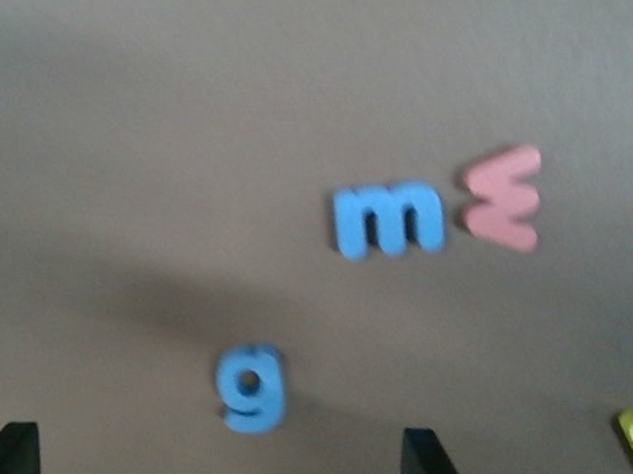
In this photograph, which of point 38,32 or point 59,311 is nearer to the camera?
point 38,32

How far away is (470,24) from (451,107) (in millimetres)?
27

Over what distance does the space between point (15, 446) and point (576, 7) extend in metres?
0.211

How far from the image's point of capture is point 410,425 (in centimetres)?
24.4

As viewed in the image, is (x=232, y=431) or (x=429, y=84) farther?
(x=232, y=431)

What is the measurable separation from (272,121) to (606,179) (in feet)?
0.389

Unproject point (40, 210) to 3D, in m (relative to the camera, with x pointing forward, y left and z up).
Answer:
(0.218, 0.102, 0.010)

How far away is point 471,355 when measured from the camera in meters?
0.238

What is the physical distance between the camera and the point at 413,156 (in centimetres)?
21.9

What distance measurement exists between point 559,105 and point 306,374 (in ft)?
0.434

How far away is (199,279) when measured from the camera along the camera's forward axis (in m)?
0.227

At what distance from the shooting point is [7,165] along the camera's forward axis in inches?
8.41

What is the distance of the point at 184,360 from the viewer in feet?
0.771

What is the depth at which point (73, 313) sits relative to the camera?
22.8cm

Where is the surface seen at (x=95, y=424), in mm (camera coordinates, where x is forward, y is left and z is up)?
(241, 89, -75)

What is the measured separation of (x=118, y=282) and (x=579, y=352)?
0.175m

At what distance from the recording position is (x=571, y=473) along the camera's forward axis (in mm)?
252

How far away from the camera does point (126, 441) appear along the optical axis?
0.243 metres

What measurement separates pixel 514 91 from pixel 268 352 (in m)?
0.128

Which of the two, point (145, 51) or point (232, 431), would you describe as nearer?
point (145, 51)

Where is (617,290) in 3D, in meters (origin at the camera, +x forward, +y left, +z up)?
(0.233, -0.109, -0.019)
